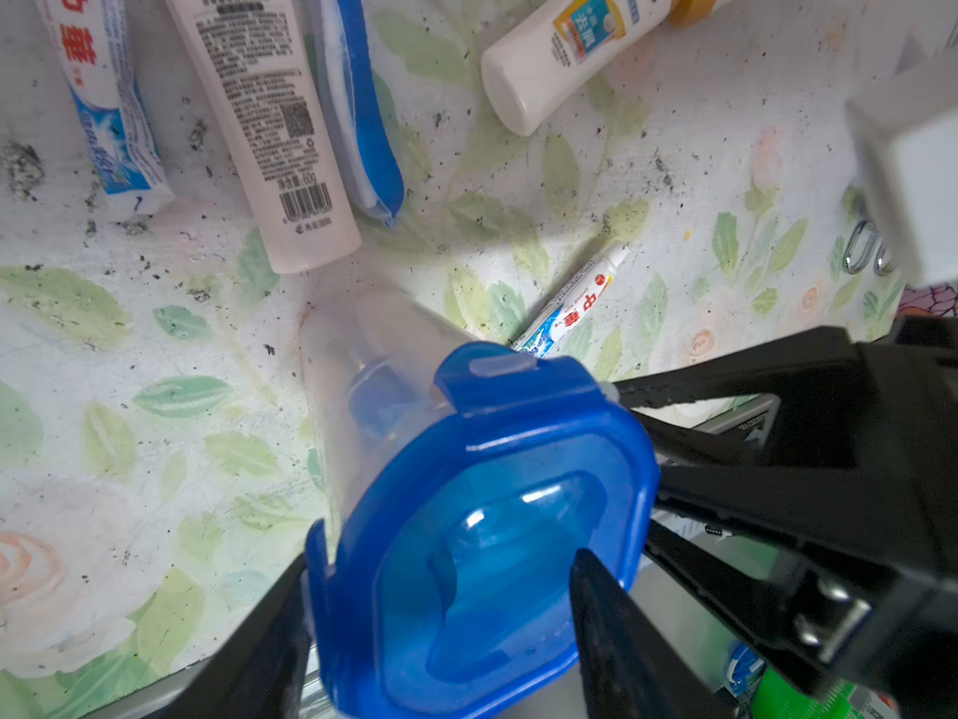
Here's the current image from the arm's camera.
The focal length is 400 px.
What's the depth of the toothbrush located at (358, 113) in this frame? Looks like 0.165m.
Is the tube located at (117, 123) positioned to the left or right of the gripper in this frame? From what I can see, left.
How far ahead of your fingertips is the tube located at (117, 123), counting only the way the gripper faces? 0.089m in the pointing direction.
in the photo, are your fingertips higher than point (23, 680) Yes.
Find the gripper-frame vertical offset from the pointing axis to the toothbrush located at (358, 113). Should be 0.094m up.
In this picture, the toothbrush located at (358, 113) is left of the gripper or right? For the toothbrush located at (358, 113), it's left.
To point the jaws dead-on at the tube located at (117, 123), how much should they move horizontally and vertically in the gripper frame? It's 0.111m left and 0.090m up.
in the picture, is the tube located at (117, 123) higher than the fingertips Yes.
